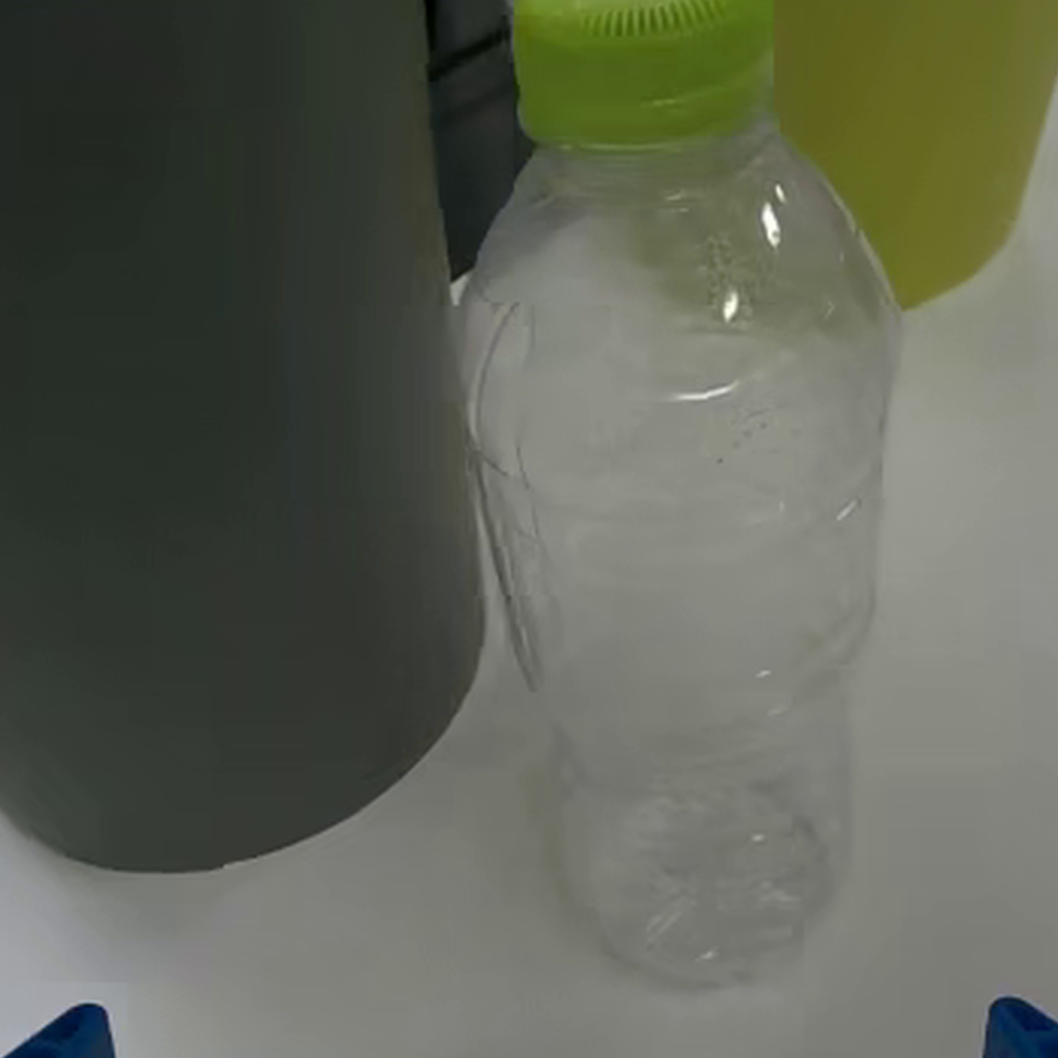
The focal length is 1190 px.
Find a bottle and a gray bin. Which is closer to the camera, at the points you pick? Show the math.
Bottle: at (684, 482), depth: about 15.8 cm
Gray bin: at (140, 303), depth: about 18.8 cm
Comparison: 15.8 < 18.8
Answer: bottle
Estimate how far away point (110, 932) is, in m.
0.305
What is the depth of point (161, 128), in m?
0.172
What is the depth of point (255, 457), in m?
0.224
